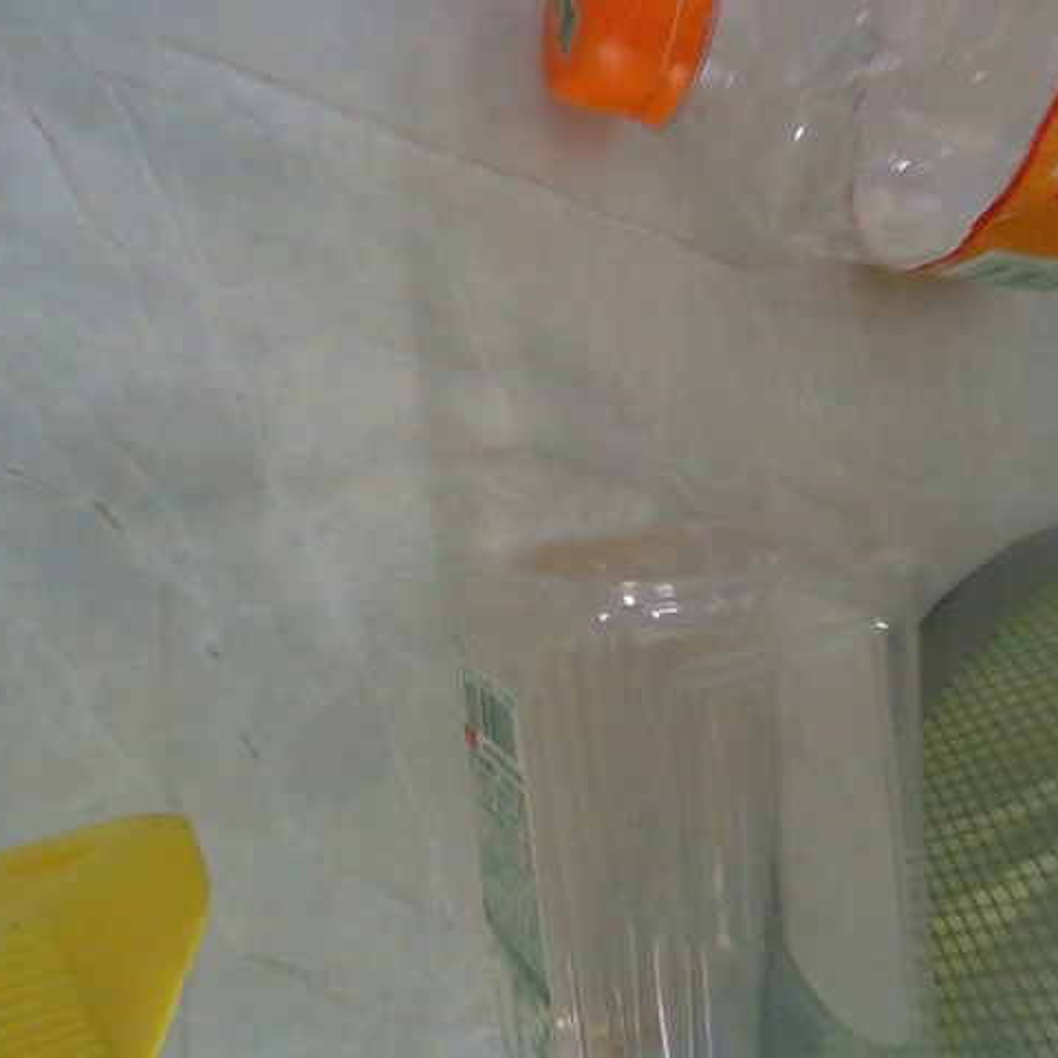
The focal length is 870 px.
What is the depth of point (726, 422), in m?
0.166
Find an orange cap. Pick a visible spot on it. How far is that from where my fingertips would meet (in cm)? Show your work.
Where the fingertips would meet: pixel (636, 859), depth ≈ 9.3 cm
Orange cap: pixel (620, 56), depth ≈ 12.5 cm
Forward = object depth - fingertip depth = 12.5 - 9.3 = 3.2 cm
Right of the fingertips ≈ -0.2 cm
Down from the fingertips ≈ -10.5 cm
Total distance = √(forward² + right² + down²) = √(3.2² + (-0.2)² + (-10.5)²) = 11.0 cm
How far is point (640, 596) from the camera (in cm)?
15.9
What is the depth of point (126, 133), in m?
0.116
